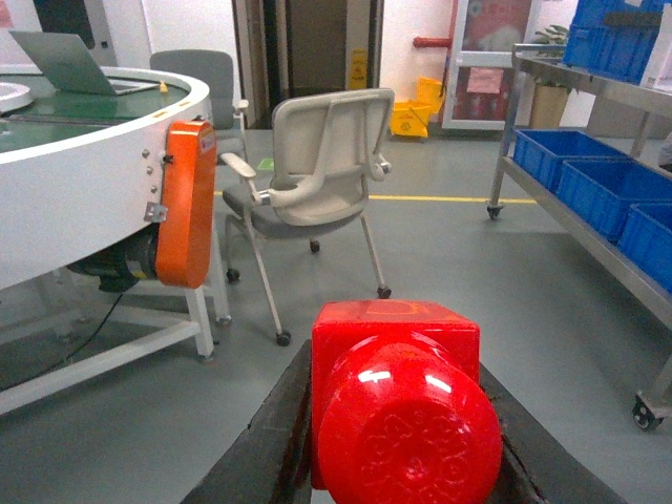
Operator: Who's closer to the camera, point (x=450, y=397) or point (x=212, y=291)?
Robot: point (x=450, y=397)
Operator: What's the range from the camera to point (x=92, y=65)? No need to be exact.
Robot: 1.4 m
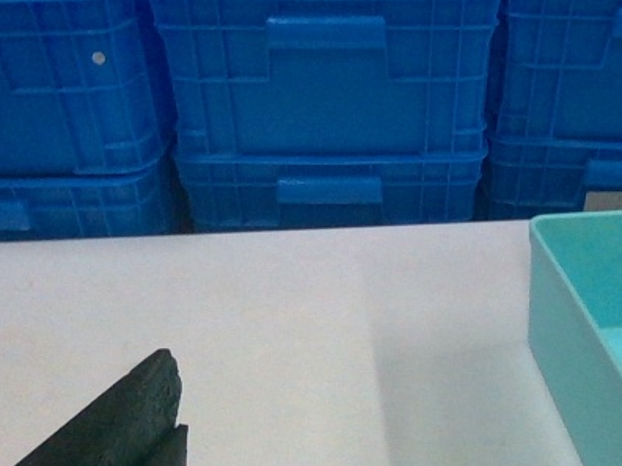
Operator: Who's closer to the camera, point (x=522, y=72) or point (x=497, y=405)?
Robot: point (x=497, y=405)
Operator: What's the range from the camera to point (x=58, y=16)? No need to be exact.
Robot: 0.5 m
